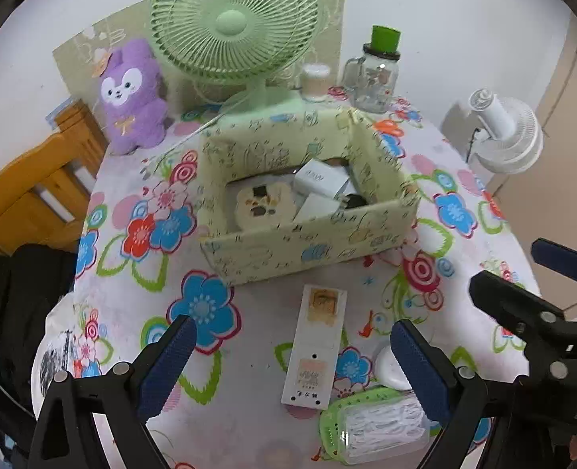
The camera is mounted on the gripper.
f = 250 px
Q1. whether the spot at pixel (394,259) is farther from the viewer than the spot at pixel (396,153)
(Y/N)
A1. N

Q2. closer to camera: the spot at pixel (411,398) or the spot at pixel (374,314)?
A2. The spot at pixel (411,398)

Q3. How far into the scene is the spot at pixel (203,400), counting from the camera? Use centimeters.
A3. About 19.8 cm

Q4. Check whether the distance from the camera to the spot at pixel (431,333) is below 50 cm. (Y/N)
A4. Y

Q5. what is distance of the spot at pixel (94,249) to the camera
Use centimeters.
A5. About 29.0 cm

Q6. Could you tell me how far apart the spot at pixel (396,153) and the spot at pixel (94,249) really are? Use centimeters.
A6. About 51.2 cm

